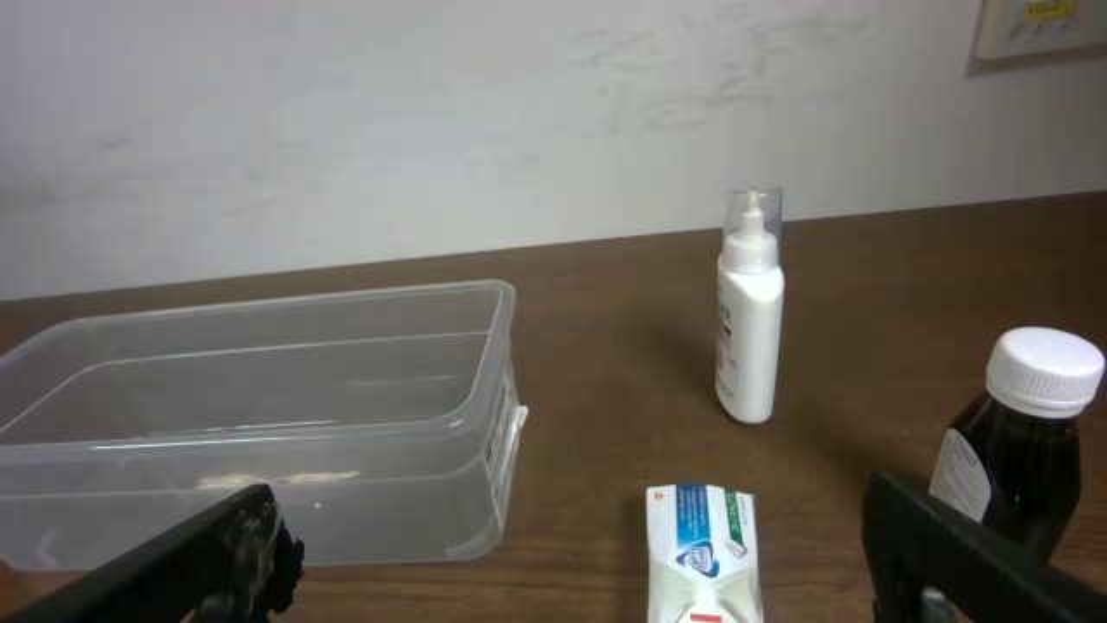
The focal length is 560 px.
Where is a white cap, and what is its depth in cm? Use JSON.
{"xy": [1047, 362], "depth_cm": 19.2}
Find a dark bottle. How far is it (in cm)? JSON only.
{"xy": [1005, 478], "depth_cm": 21.2}
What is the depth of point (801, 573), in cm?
25.6
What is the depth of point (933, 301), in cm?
43.0
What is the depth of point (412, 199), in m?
0.616
